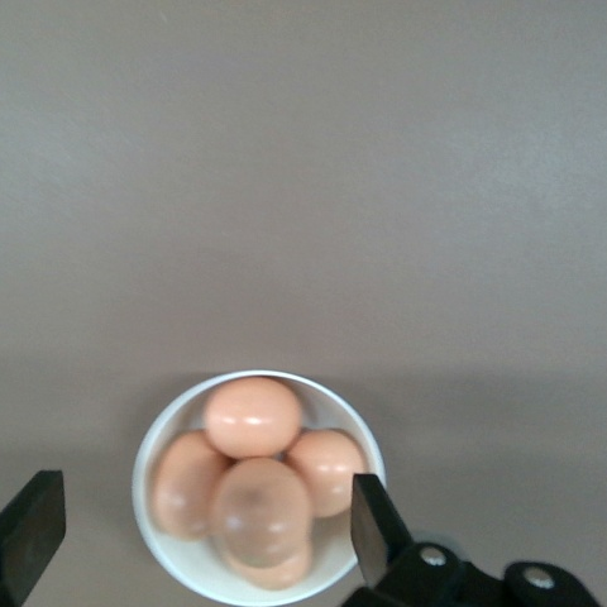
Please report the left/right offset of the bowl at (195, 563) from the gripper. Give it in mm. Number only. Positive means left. 13
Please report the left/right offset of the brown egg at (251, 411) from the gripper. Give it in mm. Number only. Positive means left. -14
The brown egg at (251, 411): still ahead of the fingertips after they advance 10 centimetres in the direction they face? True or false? False.
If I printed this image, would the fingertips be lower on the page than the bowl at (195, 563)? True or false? False.
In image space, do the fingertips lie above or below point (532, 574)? Above.
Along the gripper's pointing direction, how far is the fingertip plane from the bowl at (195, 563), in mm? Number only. 71
